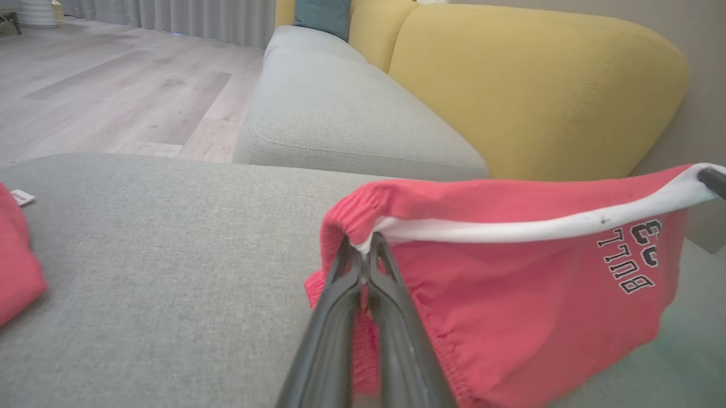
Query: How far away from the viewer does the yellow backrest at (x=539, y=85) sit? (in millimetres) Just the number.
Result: 585
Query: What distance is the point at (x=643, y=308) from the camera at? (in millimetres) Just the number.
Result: 192
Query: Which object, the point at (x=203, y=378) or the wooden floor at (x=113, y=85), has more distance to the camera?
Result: wooden floor at (x=113, y=85)
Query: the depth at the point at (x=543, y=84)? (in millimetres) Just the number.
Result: 575
